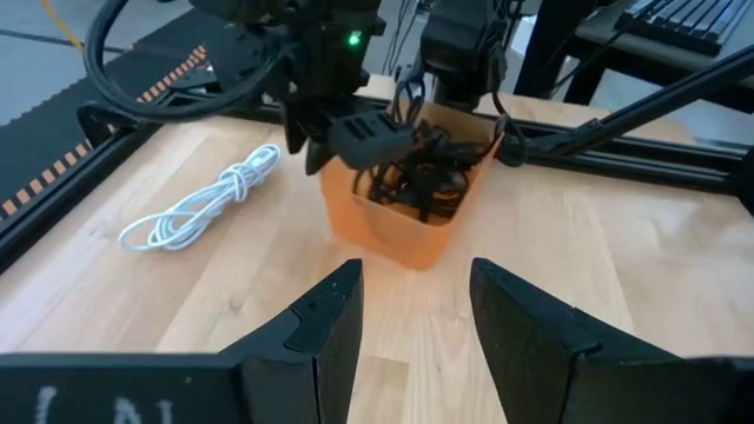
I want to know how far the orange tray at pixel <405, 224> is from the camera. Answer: Judging by eye, the orange tray at pixel <405, 224> is 31 cm from the camera.
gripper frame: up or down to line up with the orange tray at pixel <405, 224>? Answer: In the gripper frame, the vertical direction toward the orange tray at pixel <405, 224> is down.
